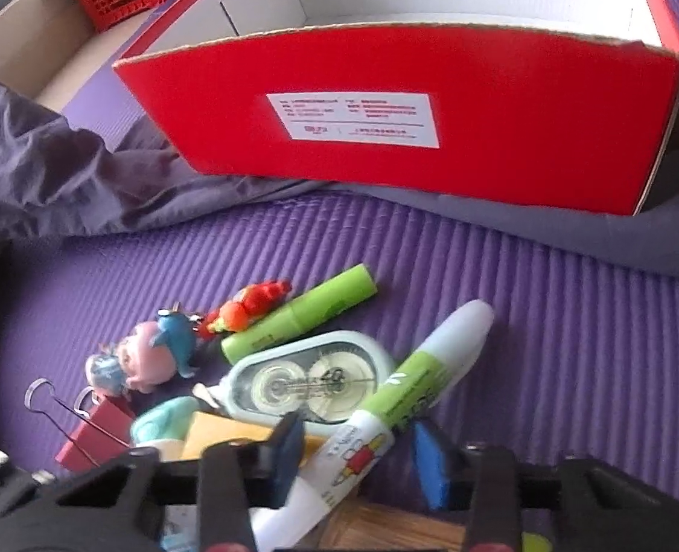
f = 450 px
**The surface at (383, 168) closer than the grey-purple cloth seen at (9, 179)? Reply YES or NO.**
YES.

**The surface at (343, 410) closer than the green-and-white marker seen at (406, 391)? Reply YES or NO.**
NO.

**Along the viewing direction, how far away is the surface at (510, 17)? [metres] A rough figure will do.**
~0.30 m.

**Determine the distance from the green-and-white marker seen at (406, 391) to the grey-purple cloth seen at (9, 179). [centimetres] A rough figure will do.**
~35 cm.

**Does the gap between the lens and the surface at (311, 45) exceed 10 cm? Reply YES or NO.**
YES.

